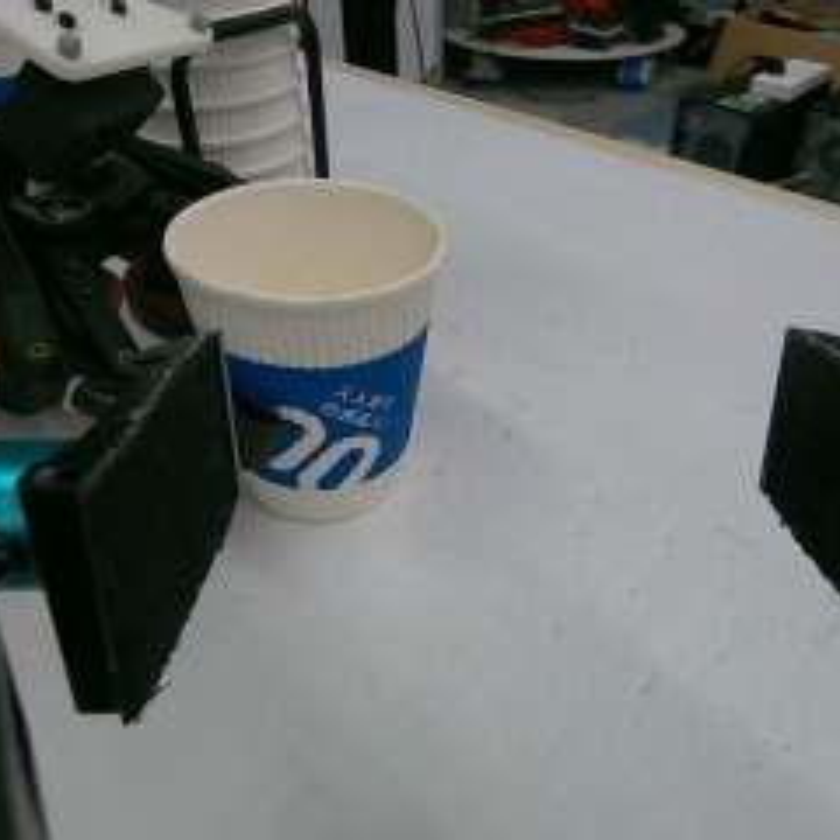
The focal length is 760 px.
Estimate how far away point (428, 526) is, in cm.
25.2
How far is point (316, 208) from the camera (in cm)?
24.5
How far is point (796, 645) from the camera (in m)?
0.216
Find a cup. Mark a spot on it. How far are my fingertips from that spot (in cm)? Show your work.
Where the fingertips would meet: at (500, 463), depth ~ 11.2 cm
Cup: at (313, 351), depth ~ 20.4 cm
Forward = object depth - fingertip depth = 20.4 - 11.2 = 9.2 cm
Right of the fingertips ~ -4.3 cm
Down from the fingertips ~ -2.4 cm
Total distance = sqrt(forward**2 + right**2 + down**2) = sqrt(9.2**2 + (-4.3)**2 + (-2.4)**2) = 10.4 cm
